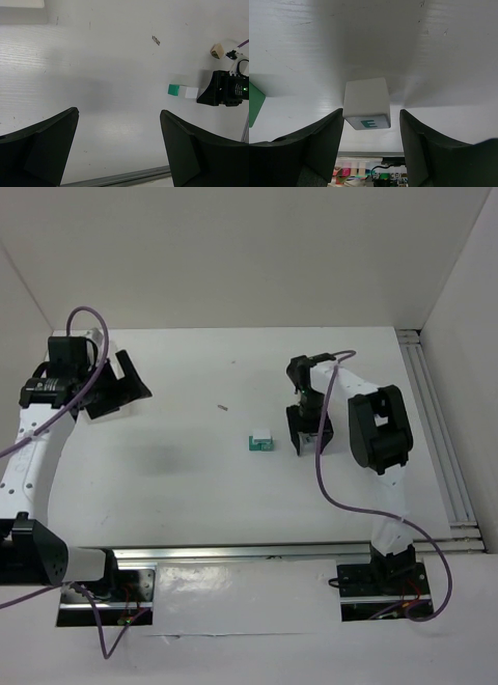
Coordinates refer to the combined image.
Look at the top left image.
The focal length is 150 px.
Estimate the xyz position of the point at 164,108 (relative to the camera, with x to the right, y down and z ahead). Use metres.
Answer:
(0.120, 0.042, 0.459)

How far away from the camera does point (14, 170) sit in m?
0.066

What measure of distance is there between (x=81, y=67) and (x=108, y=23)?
11.5 cm

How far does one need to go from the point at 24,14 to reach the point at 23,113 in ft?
0.602

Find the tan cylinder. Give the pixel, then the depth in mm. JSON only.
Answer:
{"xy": [217, 51], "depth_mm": 479}

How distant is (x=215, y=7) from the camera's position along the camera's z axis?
466 millimetres

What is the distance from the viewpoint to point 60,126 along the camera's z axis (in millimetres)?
110

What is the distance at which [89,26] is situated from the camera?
0.325 meters

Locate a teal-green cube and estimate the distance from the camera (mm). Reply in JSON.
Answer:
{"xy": [174, 90], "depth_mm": 434}

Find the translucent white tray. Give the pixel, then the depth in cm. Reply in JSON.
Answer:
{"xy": [21, 10], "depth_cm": 21.0}

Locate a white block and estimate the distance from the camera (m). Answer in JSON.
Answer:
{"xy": [191, 92], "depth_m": 0.413}

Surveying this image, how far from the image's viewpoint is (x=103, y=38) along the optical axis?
0.343m

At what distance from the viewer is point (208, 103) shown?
1.497 ft

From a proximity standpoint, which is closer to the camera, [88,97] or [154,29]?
[88,97]

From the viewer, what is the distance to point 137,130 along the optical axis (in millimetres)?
433

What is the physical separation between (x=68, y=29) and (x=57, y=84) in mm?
114

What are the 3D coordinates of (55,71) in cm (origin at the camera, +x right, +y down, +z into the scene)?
(-14.3, -4.9, 31.4)

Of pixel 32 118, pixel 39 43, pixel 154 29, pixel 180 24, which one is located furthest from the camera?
pixel 180 24

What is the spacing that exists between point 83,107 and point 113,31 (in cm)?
18.8

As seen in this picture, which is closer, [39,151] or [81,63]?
[39,151]

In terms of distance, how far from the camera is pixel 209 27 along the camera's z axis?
18.65 inches
